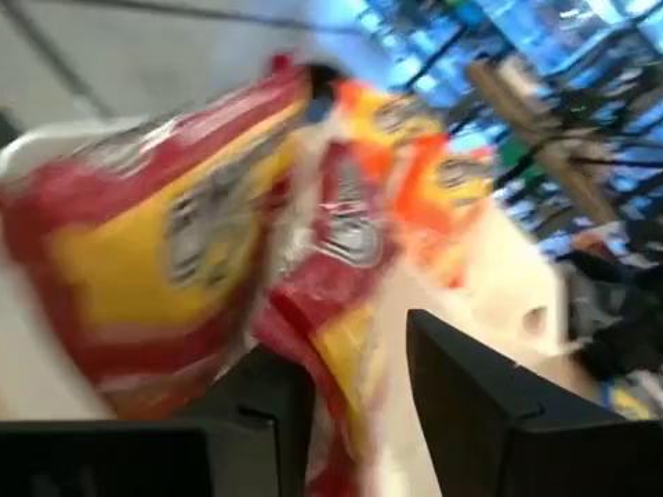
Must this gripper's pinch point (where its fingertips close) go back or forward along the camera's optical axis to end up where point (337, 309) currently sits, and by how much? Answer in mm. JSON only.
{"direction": "back", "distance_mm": 31}

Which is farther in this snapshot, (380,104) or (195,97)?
(195,97)

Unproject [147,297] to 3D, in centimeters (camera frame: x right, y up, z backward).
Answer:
(-4.1, -1.1, -9.9)

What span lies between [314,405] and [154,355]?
0.153 feet

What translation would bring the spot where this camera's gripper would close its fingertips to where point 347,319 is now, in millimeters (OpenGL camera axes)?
(-5, 7, 30)

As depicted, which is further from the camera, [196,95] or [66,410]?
[196,95]

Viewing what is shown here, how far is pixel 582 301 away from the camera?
56.4 cm

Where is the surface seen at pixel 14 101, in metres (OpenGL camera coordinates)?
(-0.822, 0.381, -1.128)

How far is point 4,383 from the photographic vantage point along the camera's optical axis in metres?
0.124

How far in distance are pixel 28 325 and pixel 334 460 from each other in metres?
0.076

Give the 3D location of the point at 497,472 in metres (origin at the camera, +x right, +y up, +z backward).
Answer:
(0.023, -0.031, -0.062)

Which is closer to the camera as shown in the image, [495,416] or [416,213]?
[495,416]

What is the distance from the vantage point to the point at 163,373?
0.113 meters

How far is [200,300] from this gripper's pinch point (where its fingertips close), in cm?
4.1

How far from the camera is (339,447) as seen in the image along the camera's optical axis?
81 mm

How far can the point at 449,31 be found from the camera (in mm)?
3540

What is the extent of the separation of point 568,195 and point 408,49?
2599 mm

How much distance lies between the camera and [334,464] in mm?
83

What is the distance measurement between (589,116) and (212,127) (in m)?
2.109

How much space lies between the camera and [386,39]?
388.5cm

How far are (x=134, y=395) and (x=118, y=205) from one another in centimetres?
5.2

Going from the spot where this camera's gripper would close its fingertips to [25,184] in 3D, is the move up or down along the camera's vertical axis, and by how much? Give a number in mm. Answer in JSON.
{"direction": "up", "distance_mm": 31}

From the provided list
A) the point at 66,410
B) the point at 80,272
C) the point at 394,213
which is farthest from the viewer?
the point at 394,213

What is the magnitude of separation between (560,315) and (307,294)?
0.897 ft

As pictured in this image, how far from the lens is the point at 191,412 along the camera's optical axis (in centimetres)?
6.0

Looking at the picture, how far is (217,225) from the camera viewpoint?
11.2cm

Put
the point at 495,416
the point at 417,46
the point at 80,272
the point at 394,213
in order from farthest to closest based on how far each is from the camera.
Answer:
1. the point at 417,46
2. the point at 394,213
3. the point at 80,272
4. the point at 495,416
